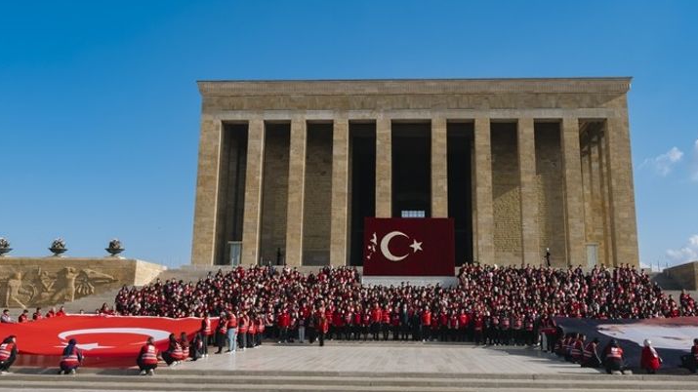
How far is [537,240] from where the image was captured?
100 feet

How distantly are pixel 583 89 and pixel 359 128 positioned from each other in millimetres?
13012

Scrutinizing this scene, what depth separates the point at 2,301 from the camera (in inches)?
996

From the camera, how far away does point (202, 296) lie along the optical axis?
19743 millimetres

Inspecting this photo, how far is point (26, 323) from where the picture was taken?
14988 mm

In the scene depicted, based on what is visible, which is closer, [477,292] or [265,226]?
[477,292]

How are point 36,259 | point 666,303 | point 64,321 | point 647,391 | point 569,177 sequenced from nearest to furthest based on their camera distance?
point 647,391, point 64,321, point 666,303, point 36,259, point 569,177

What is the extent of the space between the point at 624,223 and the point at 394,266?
14312 mm

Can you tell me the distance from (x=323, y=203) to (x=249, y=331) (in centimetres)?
1902

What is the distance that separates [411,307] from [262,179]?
17.5 meters

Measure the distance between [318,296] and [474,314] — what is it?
501 cm

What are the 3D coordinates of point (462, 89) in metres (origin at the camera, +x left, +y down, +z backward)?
(-6.36, -5.98, -32.34)

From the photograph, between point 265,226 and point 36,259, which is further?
point 265,226

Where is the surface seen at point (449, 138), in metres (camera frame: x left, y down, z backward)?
(-6.39, -3.62, -36.74)

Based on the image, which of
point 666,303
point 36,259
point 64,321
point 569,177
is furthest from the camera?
point 569,177

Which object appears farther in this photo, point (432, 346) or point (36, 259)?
point (36, 259)

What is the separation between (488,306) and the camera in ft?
60.2

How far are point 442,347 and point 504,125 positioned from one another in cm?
2099

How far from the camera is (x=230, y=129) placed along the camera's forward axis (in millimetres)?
35577

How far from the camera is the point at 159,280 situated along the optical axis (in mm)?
26440

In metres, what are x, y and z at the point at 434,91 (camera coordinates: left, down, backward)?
(-4.86, -5.89, -32.53)

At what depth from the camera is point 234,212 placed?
1388 inches

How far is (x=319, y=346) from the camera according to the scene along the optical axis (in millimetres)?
16967
